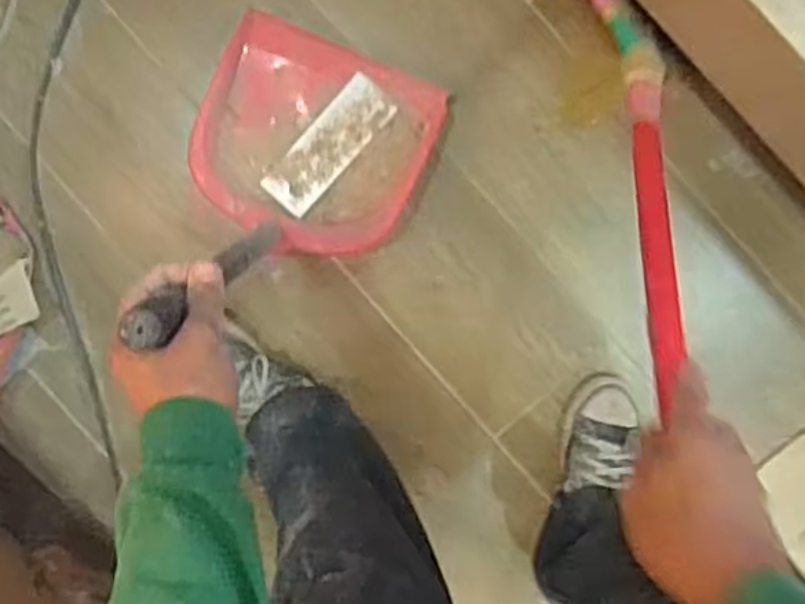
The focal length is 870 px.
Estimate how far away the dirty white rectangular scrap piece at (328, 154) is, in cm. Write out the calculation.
Edges: (381, 88), (276, 203)
Physical size ~ 19.5 cm
Apparent size = sqrt((381 - 276)**2 + (203 - 88)**2) = 156 px
Distance = focal length * physical size / apparent size = 870 * 19.5 / 156 = 108.8 cm
